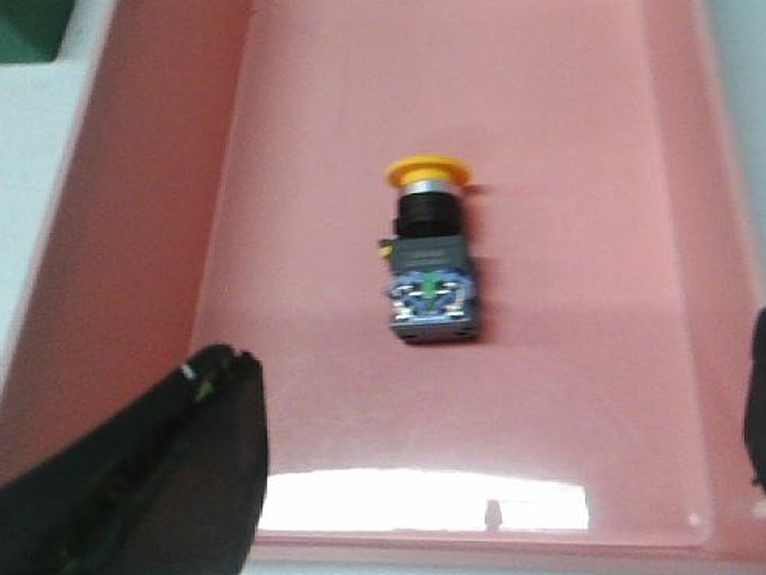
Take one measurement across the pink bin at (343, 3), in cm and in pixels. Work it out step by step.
Real span: about 23.4 cm
Opposite edges: (59, 203), (740, 203)
Apparent span = 740 - 59 = 681 px
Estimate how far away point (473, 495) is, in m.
0.30
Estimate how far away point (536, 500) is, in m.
0.29
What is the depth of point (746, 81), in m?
0.39
